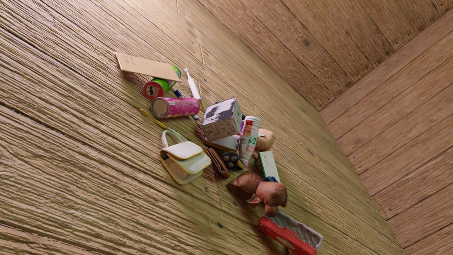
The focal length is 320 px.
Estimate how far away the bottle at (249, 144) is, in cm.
129.4
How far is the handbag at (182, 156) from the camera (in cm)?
98.6
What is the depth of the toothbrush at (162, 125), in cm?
105.0
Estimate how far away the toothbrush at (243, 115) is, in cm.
158.3
